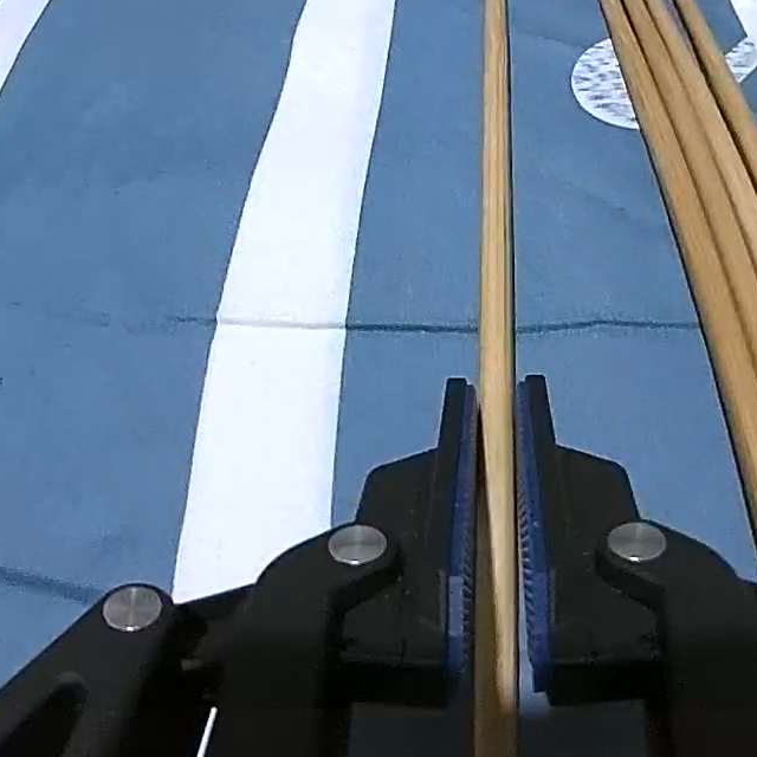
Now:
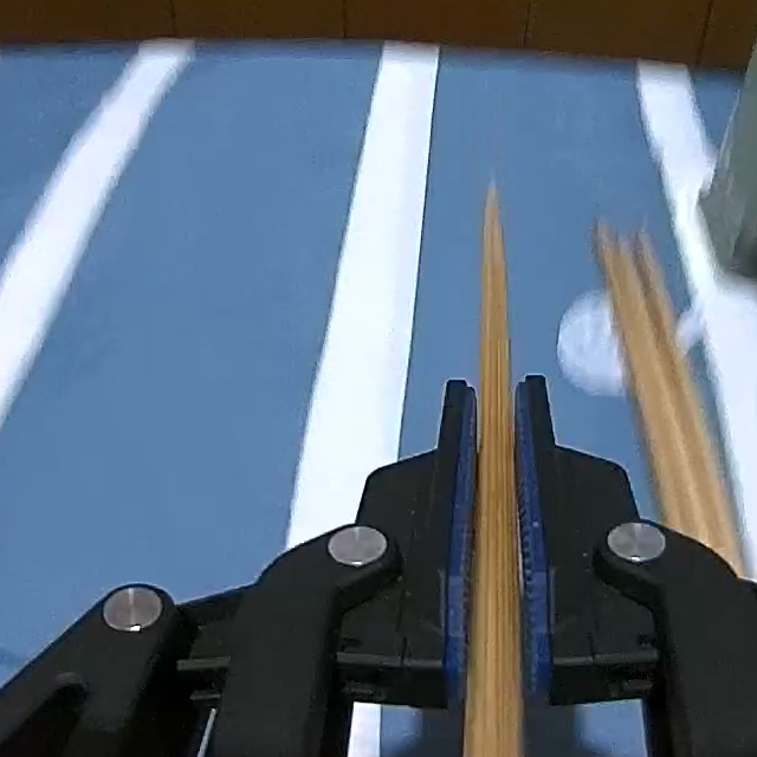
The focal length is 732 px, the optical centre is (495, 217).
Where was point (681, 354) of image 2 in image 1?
[732, 91]
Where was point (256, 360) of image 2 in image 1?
[187, 144]
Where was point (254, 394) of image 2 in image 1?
[182, 182]
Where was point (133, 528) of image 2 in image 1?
[29, 363]
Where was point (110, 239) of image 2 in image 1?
[42, 53]
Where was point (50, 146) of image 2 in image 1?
out of view
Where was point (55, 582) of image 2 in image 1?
out of view
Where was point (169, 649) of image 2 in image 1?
on the gripper
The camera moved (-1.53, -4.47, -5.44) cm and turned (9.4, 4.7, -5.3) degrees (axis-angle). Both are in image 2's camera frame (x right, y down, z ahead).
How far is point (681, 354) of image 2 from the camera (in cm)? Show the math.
Match in image 1: (732, 91)
Lens distortion: too large to triangulate
Depth by eye: about 24.4 cm
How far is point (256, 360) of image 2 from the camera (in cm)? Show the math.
Match in image 1: (187, 144)
Lens distortion: too large to triangulate
Depth by eye: about 22.6 cm
